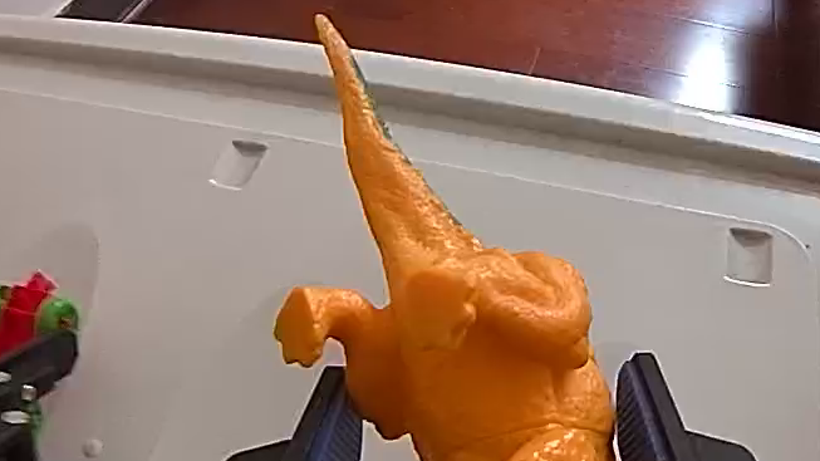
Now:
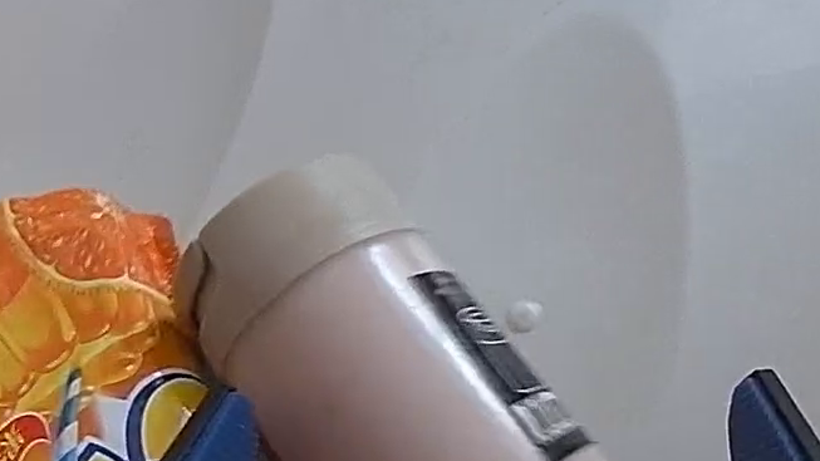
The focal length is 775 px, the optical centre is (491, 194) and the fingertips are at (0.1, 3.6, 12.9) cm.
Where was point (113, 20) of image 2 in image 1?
[222, 363]
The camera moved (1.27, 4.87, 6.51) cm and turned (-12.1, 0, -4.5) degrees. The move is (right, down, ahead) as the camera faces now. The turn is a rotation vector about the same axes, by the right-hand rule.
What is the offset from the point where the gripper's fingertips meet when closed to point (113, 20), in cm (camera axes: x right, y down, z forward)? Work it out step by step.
Match in image 1: (222, 363)
Lens distortion: too large to triangulate
Estimated depth ~ 20.9 cm
Right of the camera ~ -11.4 cm
Down from the camera ~ -5.2 cm
Offset = (right, down, depth) - fingertips = (-11.4, -5.2, 20.9) - (0.1, 3.6, 12.9) = (-11.5, -8.8, 8.0) cm
Between the fingers? no
